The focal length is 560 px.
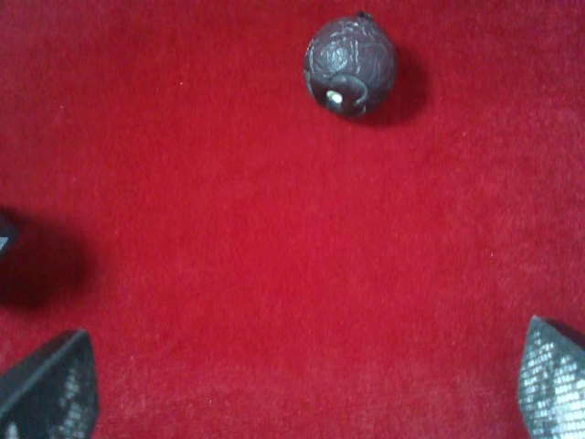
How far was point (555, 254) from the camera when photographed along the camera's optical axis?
0.365m

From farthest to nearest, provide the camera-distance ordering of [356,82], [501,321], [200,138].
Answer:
[200,138] → [501,321] → [356,82]

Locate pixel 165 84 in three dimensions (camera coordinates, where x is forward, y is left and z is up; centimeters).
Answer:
(39.9, 9.2, 9.6)

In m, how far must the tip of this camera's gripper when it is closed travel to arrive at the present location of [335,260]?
0.257

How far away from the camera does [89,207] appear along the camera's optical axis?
39.5 centimetres

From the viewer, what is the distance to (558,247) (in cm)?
36.5

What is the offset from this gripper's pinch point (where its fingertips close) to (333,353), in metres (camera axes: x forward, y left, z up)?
(0.250, -0.023, -0.059)

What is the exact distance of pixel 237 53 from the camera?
395 millimetres

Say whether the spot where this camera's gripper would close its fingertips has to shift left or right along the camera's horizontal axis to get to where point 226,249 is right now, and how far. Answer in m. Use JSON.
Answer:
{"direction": "left", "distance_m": 0.050}

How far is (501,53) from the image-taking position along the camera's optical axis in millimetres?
382

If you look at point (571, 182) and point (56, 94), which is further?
point (56, 94)

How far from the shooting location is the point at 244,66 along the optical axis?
39.3 cm

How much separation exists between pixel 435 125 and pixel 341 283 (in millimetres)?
124

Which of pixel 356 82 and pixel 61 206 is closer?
pixel 356 82

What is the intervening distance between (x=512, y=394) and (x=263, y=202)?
0.668 feet

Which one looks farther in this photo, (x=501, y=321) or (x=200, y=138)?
(x=200, y=138)

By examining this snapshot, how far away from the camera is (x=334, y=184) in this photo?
1.251 ft

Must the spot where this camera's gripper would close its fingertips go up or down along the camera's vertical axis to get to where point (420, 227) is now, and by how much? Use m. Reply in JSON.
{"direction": "up", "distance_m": 0.025}

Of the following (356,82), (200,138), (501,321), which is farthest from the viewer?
(200,138)

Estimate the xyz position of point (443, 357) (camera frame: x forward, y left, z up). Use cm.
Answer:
(36.4, -9.7, -8.9)

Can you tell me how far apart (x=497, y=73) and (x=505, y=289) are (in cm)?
14.5

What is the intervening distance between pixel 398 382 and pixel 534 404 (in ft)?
0.818

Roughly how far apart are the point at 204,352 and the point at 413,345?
140 millimetres

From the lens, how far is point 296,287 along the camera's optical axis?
0.377 m

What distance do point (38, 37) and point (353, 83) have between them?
0.241 metres

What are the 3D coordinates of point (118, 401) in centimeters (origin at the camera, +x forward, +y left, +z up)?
(38.1, 11.9, -12.3)

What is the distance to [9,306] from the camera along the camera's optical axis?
39.3cm
